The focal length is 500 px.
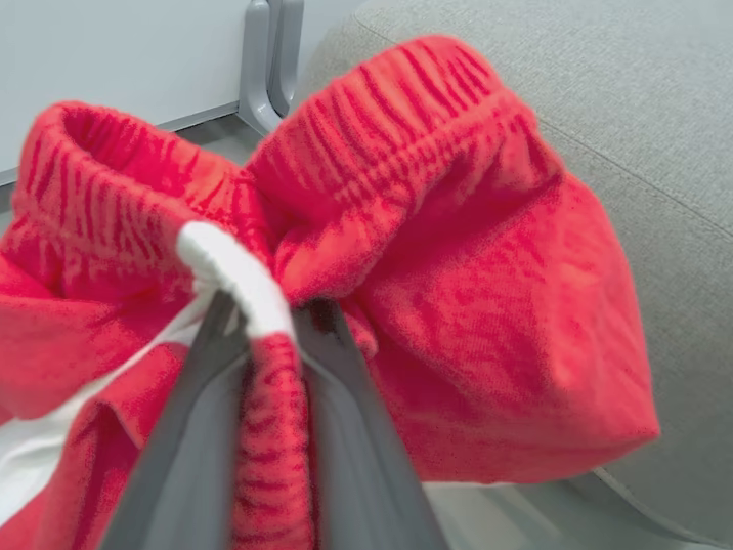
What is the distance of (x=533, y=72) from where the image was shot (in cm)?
42.0

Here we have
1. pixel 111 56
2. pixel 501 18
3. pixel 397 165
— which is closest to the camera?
pixel 397 165

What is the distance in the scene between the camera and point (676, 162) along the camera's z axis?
0.380 meters

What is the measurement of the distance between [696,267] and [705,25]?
299 millimetres

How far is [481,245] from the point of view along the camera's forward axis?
11.3 centimetres

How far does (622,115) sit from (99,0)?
20.73 inches

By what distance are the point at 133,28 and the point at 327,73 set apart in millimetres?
272

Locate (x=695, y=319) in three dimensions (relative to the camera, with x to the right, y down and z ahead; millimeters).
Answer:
(212, 28, 372)

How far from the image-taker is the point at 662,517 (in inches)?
17.62

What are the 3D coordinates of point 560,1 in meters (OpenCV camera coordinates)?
(0.184, -0.262, 0.502)

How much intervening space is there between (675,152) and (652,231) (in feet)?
0.199

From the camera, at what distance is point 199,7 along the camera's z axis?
60.2cm

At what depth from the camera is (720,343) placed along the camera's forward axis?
1.210 ft

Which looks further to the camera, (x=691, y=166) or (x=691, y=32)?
(x=691, y=32)

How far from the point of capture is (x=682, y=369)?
38.5cm

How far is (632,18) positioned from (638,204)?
0.233 m

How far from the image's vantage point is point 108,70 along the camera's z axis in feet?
1.832

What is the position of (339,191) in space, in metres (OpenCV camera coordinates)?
(-0.005, -0.016, 0.095)

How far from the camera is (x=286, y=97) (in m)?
0.788

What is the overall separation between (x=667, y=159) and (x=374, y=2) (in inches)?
11.50

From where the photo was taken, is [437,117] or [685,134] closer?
[437,117]

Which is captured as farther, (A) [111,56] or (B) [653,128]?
(A) [111,56]

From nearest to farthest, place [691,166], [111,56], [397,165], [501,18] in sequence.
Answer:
[397,165]
[691,166]
[501,18]
[111,56]
